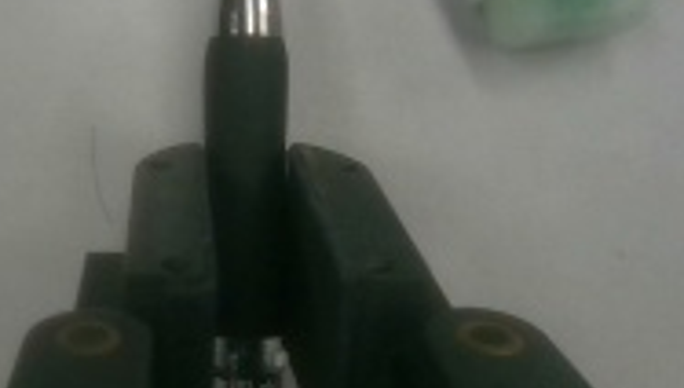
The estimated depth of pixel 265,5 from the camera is 9.1 centimetres.
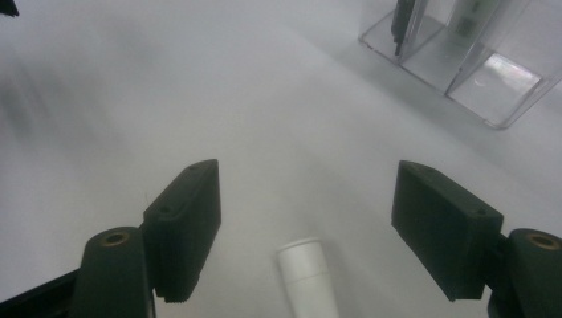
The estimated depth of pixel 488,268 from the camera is 6.6 centimetres.
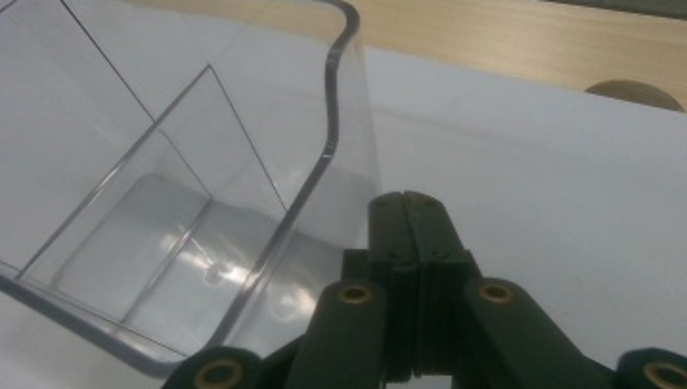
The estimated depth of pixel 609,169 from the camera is 16.5 centimetres.
